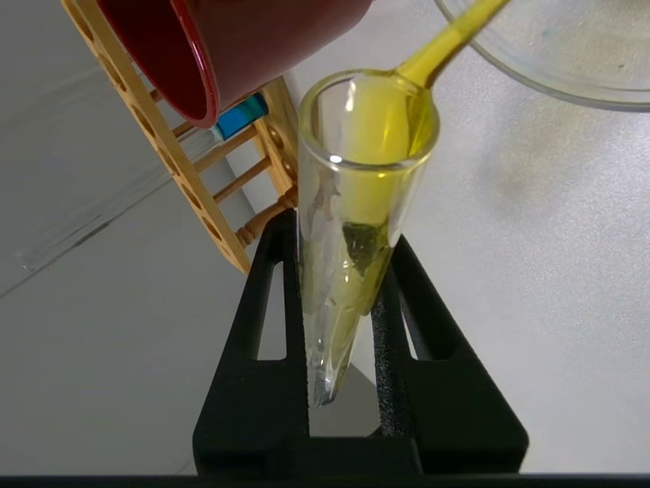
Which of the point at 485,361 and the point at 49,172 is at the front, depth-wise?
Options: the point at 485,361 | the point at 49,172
the point at 485,361
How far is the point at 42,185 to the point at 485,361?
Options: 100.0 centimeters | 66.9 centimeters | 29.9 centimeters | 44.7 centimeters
44.7 centimeters
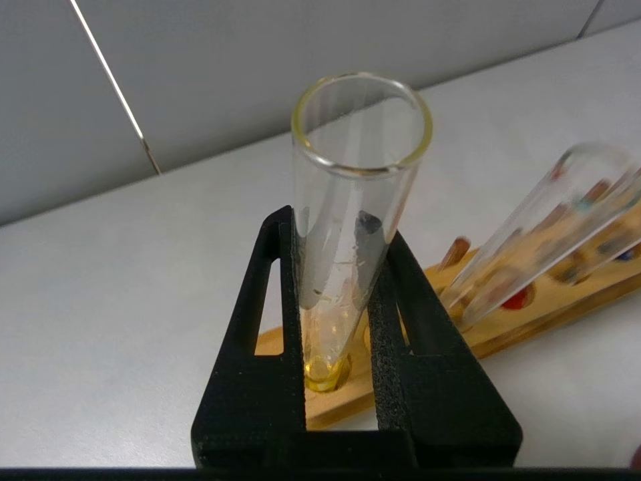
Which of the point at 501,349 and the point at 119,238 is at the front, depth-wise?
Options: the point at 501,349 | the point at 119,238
the point at 501,349
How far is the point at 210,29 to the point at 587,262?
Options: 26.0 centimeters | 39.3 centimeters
26.0 centimeters
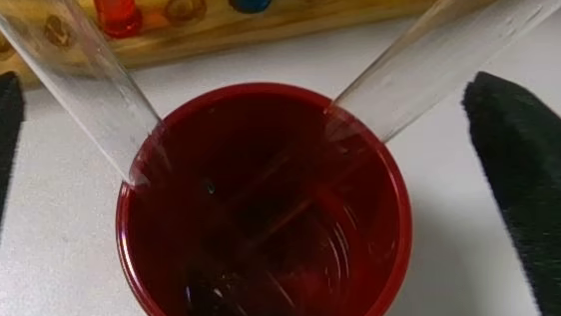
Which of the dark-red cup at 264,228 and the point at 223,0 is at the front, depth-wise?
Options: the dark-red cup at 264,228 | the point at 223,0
the dark-red cup at 264,228
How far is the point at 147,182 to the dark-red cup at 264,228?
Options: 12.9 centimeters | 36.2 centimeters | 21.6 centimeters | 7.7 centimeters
7.7 centimeters
